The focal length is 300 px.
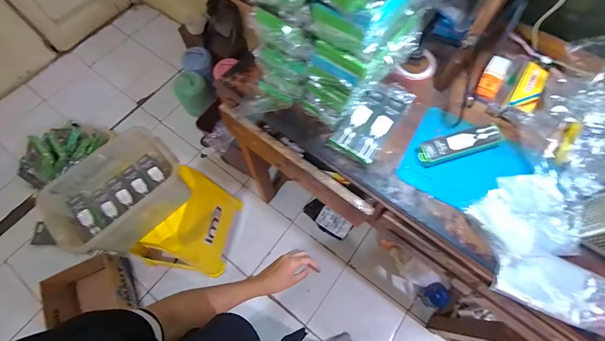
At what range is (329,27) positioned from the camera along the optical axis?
0.42 m

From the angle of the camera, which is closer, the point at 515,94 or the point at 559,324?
the point at 559,324

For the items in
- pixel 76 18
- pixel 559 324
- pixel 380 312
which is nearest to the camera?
pixel 559 324

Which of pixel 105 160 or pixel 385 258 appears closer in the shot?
pixel 105 160

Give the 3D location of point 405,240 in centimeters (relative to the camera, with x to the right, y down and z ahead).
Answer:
(20.9, 14.3, 60.2)

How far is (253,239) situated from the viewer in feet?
4.28

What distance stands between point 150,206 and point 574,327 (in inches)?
34.68

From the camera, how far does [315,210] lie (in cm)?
129.0

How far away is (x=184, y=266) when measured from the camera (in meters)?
1.16

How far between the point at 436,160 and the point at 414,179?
0.06m

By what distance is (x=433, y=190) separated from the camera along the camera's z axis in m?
0.57

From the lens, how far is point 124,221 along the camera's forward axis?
0.72 m

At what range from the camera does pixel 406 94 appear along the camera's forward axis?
62.5cm

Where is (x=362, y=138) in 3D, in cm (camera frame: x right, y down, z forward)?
(11.9, -6.3, 58.1)

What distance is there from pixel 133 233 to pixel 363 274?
0.87m

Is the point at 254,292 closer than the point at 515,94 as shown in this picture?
Yes

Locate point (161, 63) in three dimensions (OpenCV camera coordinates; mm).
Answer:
(-799, -607, 1673)

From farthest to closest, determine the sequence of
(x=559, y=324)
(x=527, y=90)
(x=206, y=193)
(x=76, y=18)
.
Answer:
(x=76, y=18) > (x=206, y=193) > (x=527, y=90) > (x=559, y=324)

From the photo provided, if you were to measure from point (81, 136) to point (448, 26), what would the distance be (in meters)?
1.24

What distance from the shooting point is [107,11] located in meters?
1.66

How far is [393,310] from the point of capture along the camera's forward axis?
116.7cm

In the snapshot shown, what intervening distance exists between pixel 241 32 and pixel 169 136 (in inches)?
24.39

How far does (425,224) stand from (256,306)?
834 millimetres
